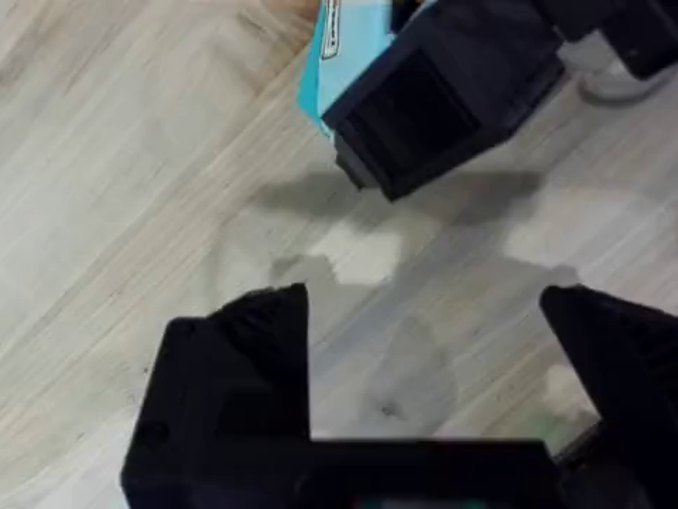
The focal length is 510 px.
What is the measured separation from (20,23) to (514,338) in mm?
371

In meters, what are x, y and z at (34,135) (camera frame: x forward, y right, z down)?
(0.327, -0.200, -0.078)

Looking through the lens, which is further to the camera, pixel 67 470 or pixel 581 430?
pixel 67 470

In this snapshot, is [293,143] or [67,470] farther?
[67,470]

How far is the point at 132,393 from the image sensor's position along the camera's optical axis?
335mm

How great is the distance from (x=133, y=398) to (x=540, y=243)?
10.91 inches

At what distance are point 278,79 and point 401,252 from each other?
0.130 metres

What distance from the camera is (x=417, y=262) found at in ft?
1.047

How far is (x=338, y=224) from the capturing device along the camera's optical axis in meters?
0.320

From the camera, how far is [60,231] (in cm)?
33.1

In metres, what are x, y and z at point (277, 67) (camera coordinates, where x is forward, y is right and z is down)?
(0.316, -0.038, -0.115)

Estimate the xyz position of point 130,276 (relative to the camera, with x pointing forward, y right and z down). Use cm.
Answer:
(33.0, -13.7, 1.4)

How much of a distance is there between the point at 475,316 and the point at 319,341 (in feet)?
0.318

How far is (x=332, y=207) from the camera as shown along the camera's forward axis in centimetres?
32.0

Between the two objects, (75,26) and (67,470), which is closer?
(75,26)

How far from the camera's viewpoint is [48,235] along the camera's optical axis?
331mm

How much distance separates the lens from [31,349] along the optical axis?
337 millimetres

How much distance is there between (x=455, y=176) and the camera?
31.5 cm

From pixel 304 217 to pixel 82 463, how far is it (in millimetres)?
227

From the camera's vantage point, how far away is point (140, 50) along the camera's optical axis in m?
0.320

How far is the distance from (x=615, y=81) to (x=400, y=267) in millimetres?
162
